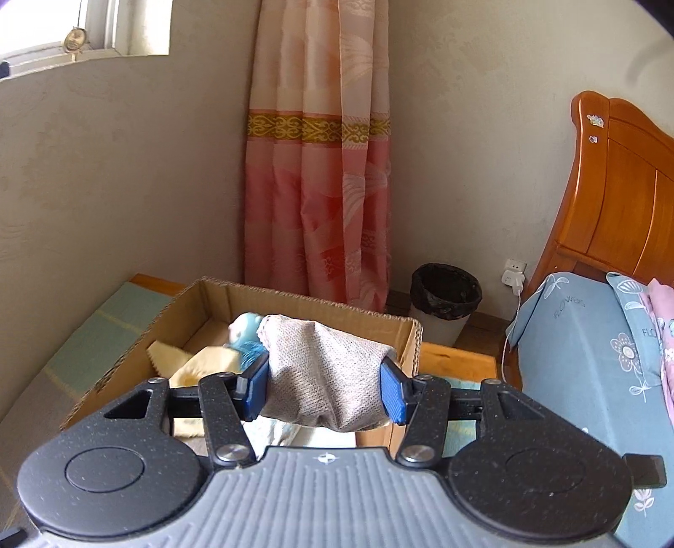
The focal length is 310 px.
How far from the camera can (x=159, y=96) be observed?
0.387 metres

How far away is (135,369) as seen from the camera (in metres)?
0.255

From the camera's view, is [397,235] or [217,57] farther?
[397,235]

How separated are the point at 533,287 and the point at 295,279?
0.812 metres

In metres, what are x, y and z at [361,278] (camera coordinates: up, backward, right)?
(0.032, -0.928, 0.101)

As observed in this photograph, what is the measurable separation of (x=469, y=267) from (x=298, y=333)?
1.117 metres

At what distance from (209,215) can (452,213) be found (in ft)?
2.604

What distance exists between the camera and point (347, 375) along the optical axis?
13.1 centimetres

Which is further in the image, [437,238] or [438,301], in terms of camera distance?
[437,238]

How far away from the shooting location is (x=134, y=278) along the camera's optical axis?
446 millimetres

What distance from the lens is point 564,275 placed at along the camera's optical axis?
0.765 metres

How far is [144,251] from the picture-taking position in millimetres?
475

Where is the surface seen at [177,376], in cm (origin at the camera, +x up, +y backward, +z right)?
(-8.2, -26.4, -14.1)

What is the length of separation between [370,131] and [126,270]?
0.633m

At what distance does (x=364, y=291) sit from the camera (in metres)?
0.954

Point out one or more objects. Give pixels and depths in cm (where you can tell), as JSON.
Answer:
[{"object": "black waste bin", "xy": [447, 295]}, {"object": "grey woven cloth", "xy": [324, 371], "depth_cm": 13.4}]

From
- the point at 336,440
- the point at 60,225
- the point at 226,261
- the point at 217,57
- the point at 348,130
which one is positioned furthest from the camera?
the point at 226,261

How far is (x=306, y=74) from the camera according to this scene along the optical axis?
1.849 feet
